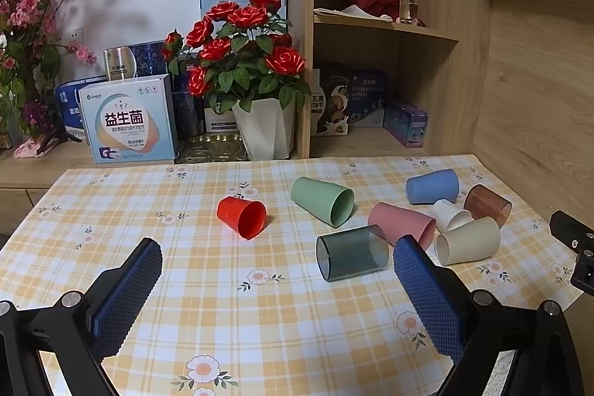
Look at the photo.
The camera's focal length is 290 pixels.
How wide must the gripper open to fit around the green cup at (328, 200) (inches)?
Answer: 2.5 inches.
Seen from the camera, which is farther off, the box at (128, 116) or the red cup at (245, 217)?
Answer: The box.
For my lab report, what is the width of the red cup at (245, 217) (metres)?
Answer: 0.060 metres.
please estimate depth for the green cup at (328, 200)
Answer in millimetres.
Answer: 475 millimetres.
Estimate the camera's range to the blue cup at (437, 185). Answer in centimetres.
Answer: 52.0 centimetres.
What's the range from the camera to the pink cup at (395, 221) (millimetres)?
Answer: 424 millimetres.
